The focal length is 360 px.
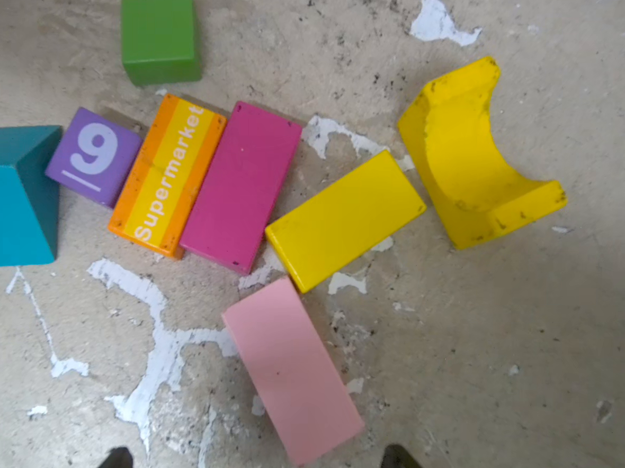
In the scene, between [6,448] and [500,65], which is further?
[500,65]

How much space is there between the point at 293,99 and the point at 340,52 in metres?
0.030

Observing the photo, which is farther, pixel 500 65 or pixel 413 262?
pixel 500 65

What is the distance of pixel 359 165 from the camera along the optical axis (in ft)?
0.539

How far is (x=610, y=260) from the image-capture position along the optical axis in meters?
0.172

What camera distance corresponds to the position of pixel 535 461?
5.97 inches

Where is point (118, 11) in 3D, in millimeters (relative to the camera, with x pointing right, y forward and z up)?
(-90, 162, 96)

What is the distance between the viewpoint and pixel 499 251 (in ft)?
0.544

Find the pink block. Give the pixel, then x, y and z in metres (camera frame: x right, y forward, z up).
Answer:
(289, 371), at (-0.009, 0.130, -0.048)

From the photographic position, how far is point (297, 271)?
13.7cm

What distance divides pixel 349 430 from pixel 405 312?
5.1 cm

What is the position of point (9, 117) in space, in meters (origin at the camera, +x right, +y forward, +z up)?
(-0.136, 0.145, 0.049)

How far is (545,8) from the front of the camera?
0.192 meters

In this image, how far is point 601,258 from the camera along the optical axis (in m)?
0.172

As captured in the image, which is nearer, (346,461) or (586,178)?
(346,461)

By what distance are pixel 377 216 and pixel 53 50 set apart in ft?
0.527

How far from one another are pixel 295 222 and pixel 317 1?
4.06 inches

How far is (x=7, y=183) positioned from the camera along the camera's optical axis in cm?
11.7
